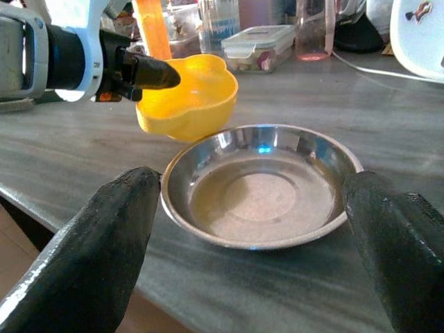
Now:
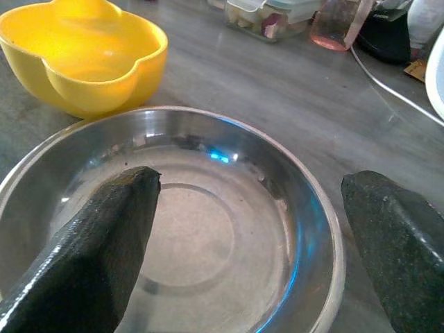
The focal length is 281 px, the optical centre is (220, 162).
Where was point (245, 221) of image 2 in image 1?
[297, 178]
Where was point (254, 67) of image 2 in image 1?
[264, 93]
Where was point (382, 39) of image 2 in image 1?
[354, 37]
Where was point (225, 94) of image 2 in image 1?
[252, 116]
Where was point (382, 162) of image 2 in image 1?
[382, 120]
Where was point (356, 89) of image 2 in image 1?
[347, 79]
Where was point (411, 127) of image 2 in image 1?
[399, 90]
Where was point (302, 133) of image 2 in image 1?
[315, 122]
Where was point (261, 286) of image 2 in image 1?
[320, 205]
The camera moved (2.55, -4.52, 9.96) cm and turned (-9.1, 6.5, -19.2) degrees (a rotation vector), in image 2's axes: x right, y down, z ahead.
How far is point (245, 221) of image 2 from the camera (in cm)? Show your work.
Match in image 1: (297, 178)
Lens distortion: small
Without the rotation = (297, 178) rotated by (9.1, -6.5, 19.2) degrees = (262, 153)
Shift in y = 153 - 221 = -68 px
Pixels from centre = 153 - 162 = -9 px
Depth = (focal length × move down - pixels from centre × move ahead) / shift = (281 × (-4.52) - (-9) × 9.96) / (-68) = (-1270.12 - (-89.64)) / (-68) = -1180.48 / (-68) = 17.4 cm
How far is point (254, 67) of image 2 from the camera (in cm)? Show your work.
Match in image 1: (264, 93)
Lens distortion: small
Without the rotation = (264, 93) rotated by (9.1, -6.5, 19.2) degrees = (262, 60)
Shift in x = 262 - 254 = 8 px, too small to triangulate
Depth by eye ≈ 35.6 cm
